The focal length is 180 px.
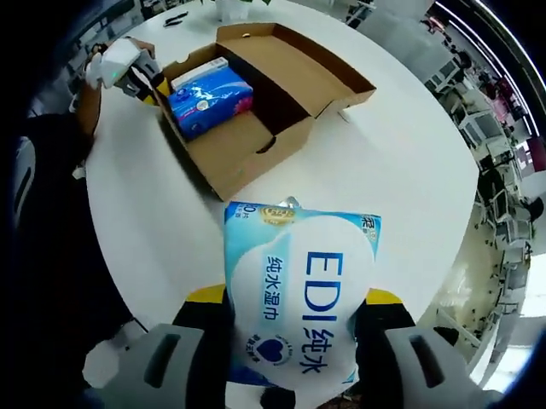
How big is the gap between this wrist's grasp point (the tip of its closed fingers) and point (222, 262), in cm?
15.9

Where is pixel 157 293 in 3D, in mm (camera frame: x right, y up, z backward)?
(-209, -141, -218)

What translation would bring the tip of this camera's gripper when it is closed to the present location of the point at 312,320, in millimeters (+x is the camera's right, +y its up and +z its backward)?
(2, 1, 54)

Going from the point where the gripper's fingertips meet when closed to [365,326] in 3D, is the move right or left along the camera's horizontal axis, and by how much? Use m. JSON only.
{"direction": "right", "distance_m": 0.027}

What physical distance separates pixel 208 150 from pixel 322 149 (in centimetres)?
19.9

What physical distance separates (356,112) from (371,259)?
377 millimetres

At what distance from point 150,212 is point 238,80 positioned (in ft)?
0.886

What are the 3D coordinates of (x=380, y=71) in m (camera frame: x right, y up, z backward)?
(0.325, 0.466, -0.410)

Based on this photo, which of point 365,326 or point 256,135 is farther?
point 256,135

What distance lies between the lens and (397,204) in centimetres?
30.9

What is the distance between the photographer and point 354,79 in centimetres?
25.3

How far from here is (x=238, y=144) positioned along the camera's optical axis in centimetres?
28.2

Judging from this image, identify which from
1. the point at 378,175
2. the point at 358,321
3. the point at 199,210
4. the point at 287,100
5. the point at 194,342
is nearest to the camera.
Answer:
the point at 194,342

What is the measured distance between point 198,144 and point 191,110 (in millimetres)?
65

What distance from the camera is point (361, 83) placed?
0.250 meters

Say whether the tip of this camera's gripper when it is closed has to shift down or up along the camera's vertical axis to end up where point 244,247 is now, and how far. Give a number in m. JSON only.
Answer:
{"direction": "up", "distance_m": 0.037}

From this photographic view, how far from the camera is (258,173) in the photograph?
0.842 ft

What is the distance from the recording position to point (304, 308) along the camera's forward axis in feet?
0.246

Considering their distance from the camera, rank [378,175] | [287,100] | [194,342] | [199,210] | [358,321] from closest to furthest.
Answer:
[194,342] < [358,321] < [287,100] < [199,210] < [378,175]

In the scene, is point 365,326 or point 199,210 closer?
point 365,326

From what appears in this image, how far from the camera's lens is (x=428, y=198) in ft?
1.081

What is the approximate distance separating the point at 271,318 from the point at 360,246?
0.055 meters

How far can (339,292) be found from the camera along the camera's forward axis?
0.075 metres

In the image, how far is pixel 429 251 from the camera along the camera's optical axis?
0.999 ft

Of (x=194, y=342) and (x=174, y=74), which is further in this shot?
(x=174, y=74)

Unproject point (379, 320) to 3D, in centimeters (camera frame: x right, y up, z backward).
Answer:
(4.4, -5.2, -6.2)

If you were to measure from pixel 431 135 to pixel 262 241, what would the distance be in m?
0.604
